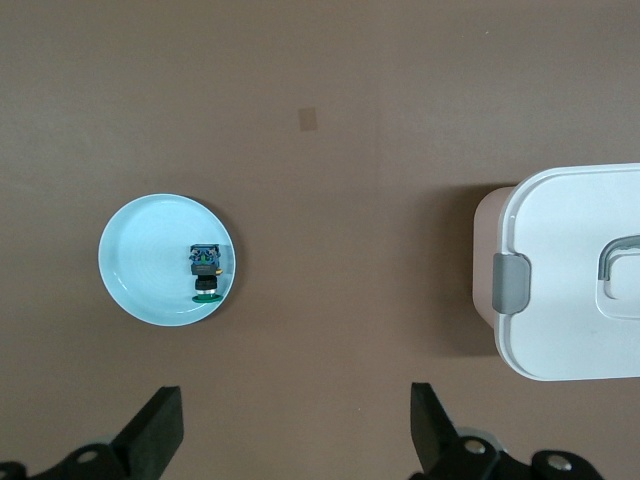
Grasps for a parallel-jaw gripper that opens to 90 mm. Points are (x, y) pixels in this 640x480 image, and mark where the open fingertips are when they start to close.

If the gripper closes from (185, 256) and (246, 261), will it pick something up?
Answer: Yes

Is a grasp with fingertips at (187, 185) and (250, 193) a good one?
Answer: No

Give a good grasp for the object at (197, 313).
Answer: [[188, 290], [208, 321]]

